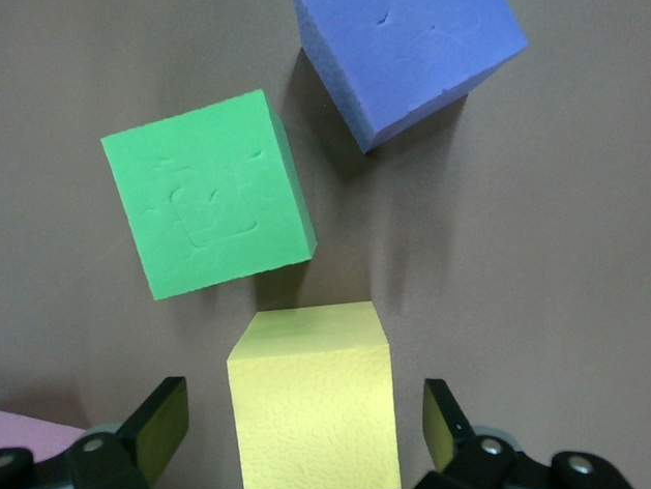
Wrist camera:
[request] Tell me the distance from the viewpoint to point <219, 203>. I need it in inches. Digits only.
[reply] 5.6
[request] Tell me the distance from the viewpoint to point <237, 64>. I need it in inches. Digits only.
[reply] 7.6
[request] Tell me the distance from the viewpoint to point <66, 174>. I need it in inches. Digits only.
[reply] 7.9
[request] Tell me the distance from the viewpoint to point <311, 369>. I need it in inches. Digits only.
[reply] 5.7
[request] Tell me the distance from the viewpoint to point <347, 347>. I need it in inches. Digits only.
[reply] 5.7
